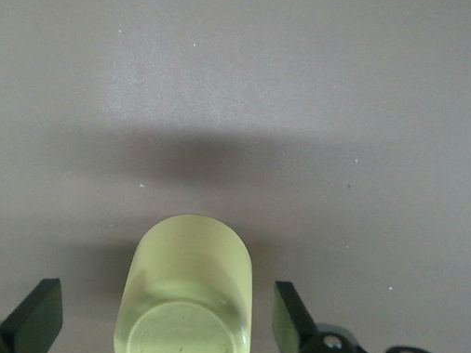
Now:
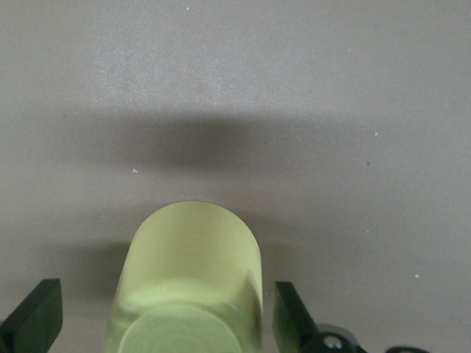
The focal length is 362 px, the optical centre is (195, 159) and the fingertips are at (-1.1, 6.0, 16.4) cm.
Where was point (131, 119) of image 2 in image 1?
[140, 139]
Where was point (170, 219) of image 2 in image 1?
[173, 230]
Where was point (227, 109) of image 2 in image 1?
[226, 133]
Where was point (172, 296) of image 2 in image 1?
[174, 295]
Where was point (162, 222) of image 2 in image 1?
[166, 232]
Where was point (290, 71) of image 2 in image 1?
[282, 102]
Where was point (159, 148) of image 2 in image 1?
[164, 166]
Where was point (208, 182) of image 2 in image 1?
[207, 198]
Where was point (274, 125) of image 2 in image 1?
[267, 150]
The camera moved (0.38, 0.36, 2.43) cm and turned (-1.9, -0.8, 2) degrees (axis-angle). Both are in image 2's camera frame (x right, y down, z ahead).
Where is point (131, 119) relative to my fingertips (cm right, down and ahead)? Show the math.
Same point in image 1: (140, 139)
Lens distortion: small
Without the rotation = (140, 139) rotated by (1.9, 0.8, -2) degrees = (144, 129)
Shift in x = 144 - 131 = 13 px
Pixels from centre = 144 - 195 = -51 px
Depth = (focal length * move right - pixels from centre * move ahead) / shift = (362 * 0.38 - (-51) * 2.43) / 13 = (137.56 - (-123.93)) / 13 = 261.49 / 13 = 20.1 cm
Right of the camera = (x - centre x) * depth / focal length = (131 - 195) * 20.1 / 362 = -3.6 cm
Down from the camera = (y - centre y) * depth / focal length = (119 - 159) * 20.1 / 362 = -2.2 cm
From the fingertips = (right, down, depth) - fingertips = (-3.6, -2.2, 20.1) - (-1.1, 6.0, 16.4) = (-2.5, -8.2, 3.7) cm
If I closed now, would that point be between the fingertips? no
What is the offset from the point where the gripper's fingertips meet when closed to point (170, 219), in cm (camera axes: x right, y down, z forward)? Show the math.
Same point in image 1: (173, 230)
Lens distortion: small
Without the rotation = (173, 230) rotated by (1.9, 0.8, -2) degrees = (180, 218)
Shift in x = 180 - 170 = 10 px
Pixels from centre = 180 - 195 = -15 px
Depth = (focal length * move right - pixels from centre * move ahead) / shift = (362 * 0.38 - (-15) * 2.43) / 10 = (137.56 - (-36.45)) / 10 = 174.01 / 10 = 17.4 cm
Right of the camera = (x - centre x) * depth / focal length = (170 - 195) * 17.4 / 362 = -1.2 cm
Down from the camera = (y - centre y) * depth / focal length = (219 - 159) * 17.4 / 362 = 2.9 cm
From the fingertips = (right, down, depth) - fingertips = (-1.2, 2.9, 17.4) - (-1.1, 6.0, 16.4) = (-0.1, -3.1, 1.0) cm
If I closed now, would that point be between the fingertips? no
